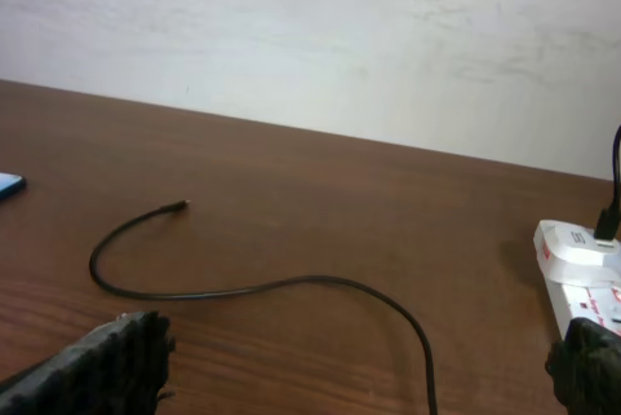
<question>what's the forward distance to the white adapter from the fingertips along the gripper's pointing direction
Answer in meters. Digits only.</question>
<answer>0.21</answer>
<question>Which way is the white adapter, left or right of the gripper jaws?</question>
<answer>right</answer>
